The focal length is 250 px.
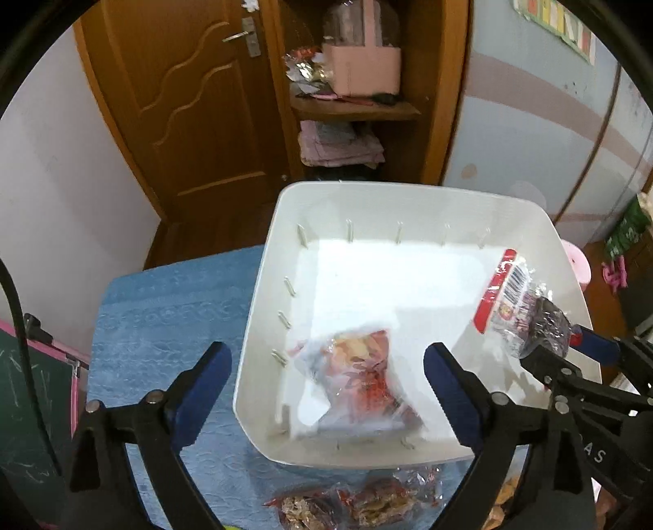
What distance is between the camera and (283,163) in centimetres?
115.5

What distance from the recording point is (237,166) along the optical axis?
1.122 metres

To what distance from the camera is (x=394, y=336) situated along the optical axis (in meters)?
0.242

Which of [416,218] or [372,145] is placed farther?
[372,145]

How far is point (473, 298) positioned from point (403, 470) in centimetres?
19.9

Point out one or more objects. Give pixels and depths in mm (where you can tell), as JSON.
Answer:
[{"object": "green chalkboard", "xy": [21, 392]}, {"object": "wooden door", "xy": [196, 102], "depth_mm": 790}, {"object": "blue towel", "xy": [163, 318], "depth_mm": 266}, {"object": "shelf", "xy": [355, 106], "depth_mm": 493}, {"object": "white plastic bin", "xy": [408, 200], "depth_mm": 247}]

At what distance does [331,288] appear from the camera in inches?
10.89

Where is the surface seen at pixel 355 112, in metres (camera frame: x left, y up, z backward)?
(-0.069, 0.370, -0.477)

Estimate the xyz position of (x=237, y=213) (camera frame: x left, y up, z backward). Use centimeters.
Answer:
(47.7, 34.8, -129.4)

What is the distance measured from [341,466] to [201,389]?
0.096 metres

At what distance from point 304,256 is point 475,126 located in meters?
0.535

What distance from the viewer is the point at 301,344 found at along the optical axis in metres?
0.243

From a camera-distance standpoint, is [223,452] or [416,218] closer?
[223,452]

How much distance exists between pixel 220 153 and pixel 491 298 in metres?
1.254

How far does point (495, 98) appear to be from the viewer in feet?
1.215

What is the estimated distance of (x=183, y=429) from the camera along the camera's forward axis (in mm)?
61

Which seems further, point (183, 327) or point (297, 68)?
point (297, 68)

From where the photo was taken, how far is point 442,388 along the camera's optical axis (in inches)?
3.41
